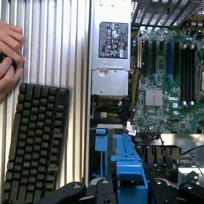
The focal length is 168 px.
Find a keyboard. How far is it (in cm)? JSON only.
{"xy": [34, 140], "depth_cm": 41.0}
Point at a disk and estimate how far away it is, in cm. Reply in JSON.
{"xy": [128, 163], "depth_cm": 11.3}
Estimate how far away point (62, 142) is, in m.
0.44
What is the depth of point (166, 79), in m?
0.44
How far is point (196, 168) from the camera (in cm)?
35.2
